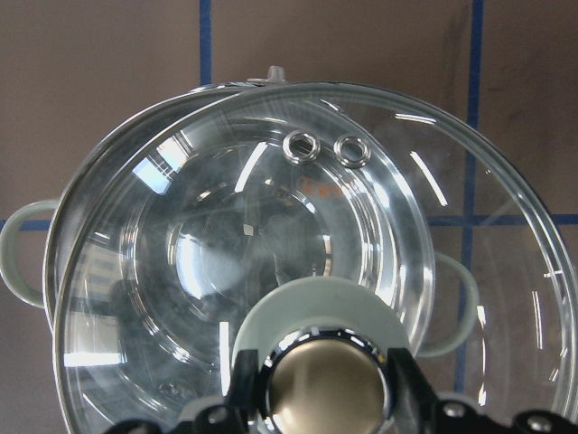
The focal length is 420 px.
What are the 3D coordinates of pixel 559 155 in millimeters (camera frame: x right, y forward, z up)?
(243, 382, 53)

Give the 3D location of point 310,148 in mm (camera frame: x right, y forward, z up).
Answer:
(8, 220, 34)

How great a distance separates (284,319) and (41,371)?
0.347m

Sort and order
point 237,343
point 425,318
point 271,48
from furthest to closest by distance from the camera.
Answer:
point 271,48
point 425,318
point 237,343

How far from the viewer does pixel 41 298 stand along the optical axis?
0.267 meters

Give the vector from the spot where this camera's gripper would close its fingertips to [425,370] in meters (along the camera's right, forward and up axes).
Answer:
(0.115, 0.241, -0.090)

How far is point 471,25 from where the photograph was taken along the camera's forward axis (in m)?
0.368

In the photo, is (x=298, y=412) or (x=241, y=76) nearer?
(x=298, y=412)

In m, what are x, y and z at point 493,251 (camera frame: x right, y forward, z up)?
(0.186, 0.390, -0.035)

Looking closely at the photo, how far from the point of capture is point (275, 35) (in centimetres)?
36.5

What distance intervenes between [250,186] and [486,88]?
26.0 cm

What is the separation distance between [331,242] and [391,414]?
123 millimetres

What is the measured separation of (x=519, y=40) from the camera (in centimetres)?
37.0

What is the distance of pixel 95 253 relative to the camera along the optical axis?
0.210 meters

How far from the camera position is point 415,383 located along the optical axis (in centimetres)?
12.9

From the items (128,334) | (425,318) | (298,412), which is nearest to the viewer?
(298,412)

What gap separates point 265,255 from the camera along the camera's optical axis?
0.837 feet

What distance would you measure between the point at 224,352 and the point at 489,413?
30.1 centimetres

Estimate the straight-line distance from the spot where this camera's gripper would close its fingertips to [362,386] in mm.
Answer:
24

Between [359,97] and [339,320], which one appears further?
[359,97]

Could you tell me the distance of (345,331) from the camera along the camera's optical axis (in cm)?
14.8

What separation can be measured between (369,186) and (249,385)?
5.34 inches

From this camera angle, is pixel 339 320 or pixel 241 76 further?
pixel 241 76

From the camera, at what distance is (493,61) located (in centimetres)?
37.2

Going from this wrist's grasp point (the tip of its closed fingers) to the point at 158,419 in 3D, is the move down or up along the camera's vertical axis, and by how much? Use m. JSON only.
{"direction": "down", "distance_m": 0.049}

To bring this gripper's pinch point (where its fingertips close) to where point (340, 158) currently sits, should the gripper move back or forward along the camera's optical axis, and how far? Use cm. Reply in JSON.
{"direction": "forward", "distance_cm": 6.3}
